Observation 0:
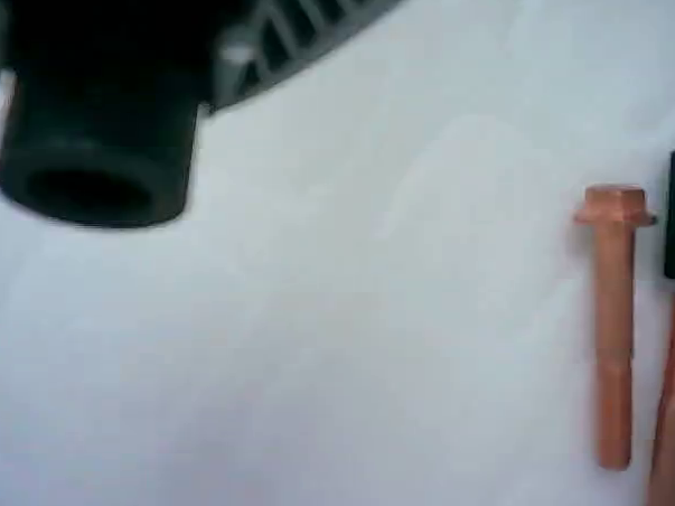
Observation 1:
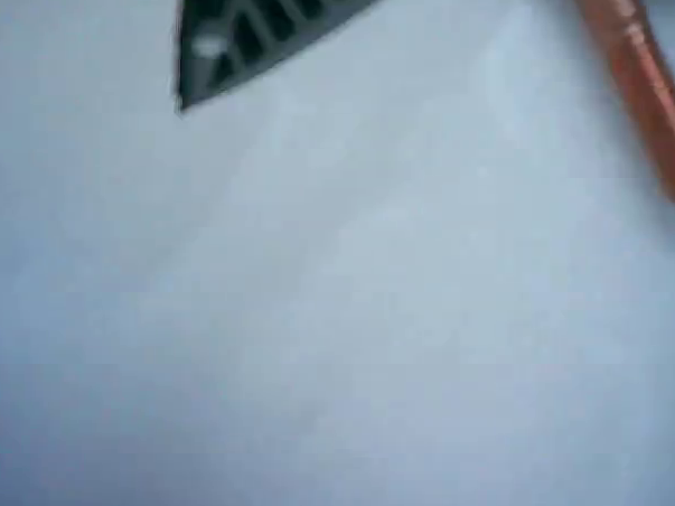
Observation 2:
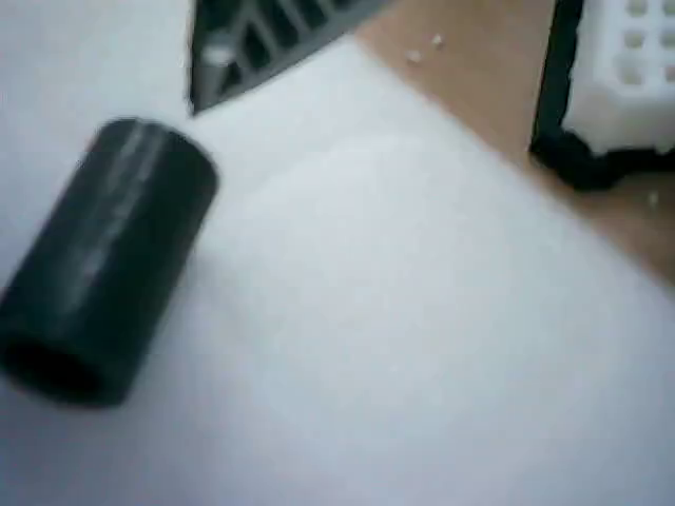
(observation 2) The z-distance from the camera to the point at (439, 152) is 5.5 inches.
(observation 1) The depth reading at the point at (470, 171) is 6.3 inches.
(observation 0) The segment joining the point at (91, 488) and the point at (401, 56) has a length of 11.6 inches.
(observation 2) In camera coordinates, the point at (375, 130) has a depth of 5.4 inches.
